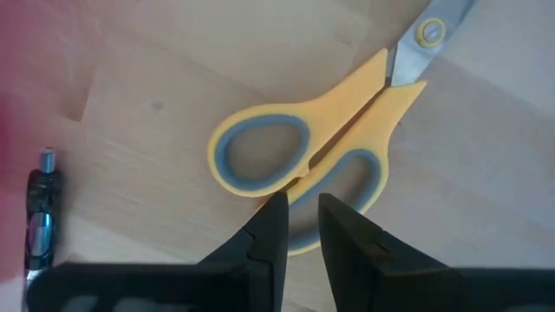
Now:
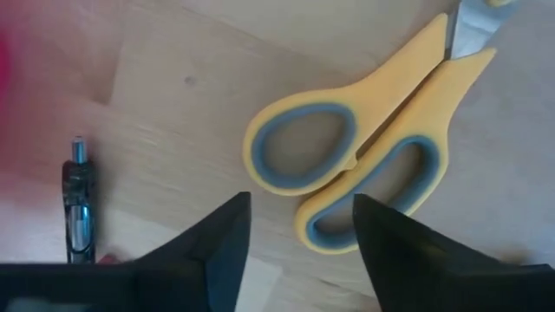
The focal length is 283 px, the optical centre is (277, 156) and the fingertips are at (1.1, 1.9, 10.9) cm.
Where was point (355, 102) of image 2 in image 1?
[309, 117]
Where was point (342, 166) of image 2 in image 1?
[296, 174]
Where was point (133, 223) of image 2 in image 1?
[93, 231]
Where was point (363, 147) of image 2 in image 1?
[315, 157]
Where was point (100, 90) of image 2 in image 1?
[73, 109]
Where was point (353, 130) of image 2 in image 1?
[307, 141]
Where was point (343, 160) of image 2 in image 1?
[297, 168]
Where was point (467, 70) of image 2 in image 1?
[404, 97]
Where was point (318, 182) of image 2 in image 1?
[274, 186]
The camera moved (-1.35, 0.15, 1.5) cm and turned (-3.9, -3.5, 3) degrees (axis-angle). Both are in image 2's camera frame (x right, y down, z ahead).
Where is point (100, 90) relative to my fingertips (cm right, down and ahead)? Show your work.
Same point in image 1: (73, 109)
Lens distortion: small
Without the rotation = (73, 109) rotated by (3.9, 3.5, -3) degrees = (93, 101)
Parallax in y = 101 − 90 = 11 px
Pixels from centre = 101 − 156 = -55 px
Depth = (focal length × move down − pixels from centre × move ahead) / parallax = (283 × 0.15 − (-55) × 1.5) / 11 = (42.45 − (-82.5)) / 11 = 124.95 / 11 = 11.4 cm
Right of the camera = (x − centre x) × depth / focal length = (100 − 277) × 11.4 / 283 = -7.1 cm
Down from the camera = (y − centre y) × depth / focal length = (90 − 156) × 11.4 / 283 = -2.7 cm
Offset = (right, down, depth) − fingertips = (-7.1, -2.7, 11.4) − (1.1, 1.9, 10.9) = (-8.2, -4.6, 0.5) cm
Between the fingers? no
